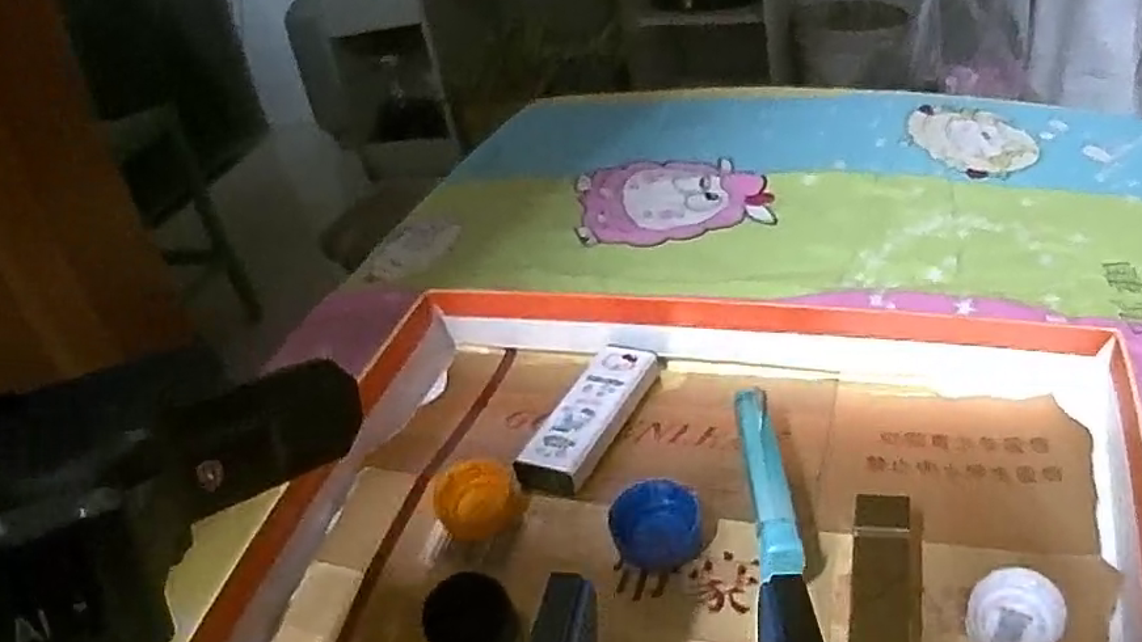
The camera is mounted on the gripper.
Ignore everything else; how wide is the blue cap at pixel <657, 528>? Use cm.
I'd estimate 3.0 cm.
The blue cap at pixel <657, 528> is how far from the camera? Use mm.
Approximately 260 mm.
